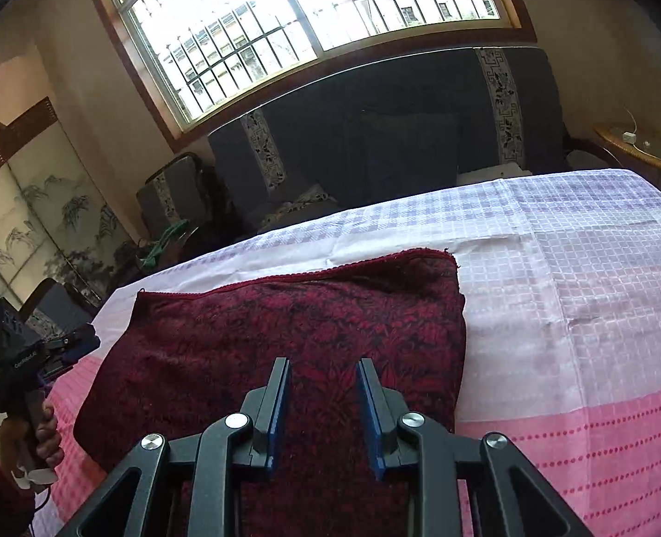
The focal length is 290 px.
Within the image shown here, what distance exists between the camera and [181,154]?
138.4 centimetres

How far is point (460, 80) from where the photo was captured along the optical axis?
783 millimetres

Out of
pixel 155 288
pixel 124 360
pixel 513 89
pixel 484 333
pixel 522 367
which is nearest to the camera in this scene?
pixel 522 367

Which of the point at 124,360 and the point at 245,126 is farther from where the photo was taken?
the point at 245,126

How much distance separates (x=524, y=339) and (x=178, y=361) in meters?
0.298

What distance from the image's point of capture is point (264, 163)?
1.195 metres

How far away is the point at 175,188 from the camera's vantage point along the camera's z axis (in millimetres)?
1368

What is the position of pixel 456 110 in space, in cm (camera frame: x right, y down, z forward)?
(45.9, -58.2, 84.7)

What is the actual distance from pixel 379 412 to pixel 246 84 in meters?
1.731

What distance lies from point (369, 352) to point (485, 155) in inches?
40.96

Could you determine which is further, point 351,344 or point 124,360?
point 124,360

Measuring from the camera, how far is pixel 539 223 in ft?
0.848

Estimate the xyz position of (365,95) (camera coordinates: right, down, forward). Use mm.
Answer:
(134, -649, 916)

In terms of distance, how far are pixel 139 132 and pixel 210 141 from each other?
655mm

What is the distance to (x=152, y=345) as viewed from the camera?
0.269 m

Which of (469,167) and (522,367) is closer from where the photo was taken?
(522,367)

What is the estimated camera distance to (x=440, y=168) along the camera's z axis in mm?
909

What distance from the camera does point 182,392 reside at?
0.672ft

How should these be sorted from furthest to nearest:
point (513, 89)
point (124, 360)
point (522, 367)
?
point (513, 89)
point (124, 360)
point (522, 367)

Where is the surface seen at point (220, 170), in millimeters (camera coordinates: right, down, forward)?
(-533, -487, 1265)

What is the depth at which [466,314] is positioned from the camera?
0.709 feet

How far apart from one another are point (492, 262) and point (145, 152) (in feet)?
6.292

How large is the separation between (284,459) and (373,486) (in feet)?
0.199
